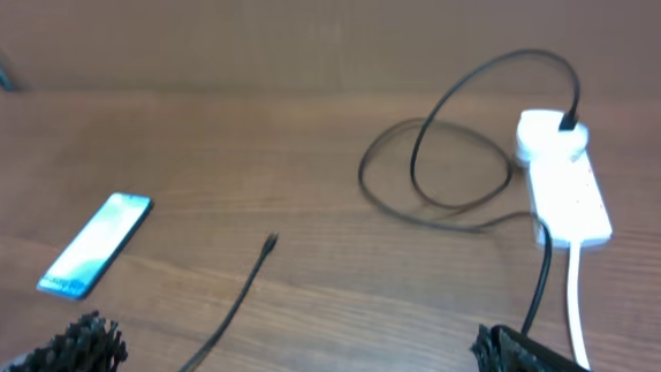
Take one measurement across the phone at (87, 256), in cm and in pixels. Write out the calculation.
Real span ≈ 16.1 cm
Edges: (57, 294), (137, 194)
Span in the image = √((137 − 57)² + (294 − 194)²) = 128 px
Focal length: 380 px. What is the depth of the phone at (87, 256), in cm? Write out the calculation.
Distance from the camera = focal length × real span ÷ span in the image = 380 × 16.1 ÷ 128 = 47.8 cm
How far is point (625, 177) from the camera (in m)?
0.42
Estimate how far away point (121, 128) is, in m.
0.69
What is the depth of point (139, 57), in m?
0.72
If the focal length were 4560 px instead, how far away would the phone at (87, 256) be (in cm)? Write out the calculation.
Distance from the camera = focal length × real span ÷ span in the image = 4560 × 16.1 ÷ 128 = 573.6 cm
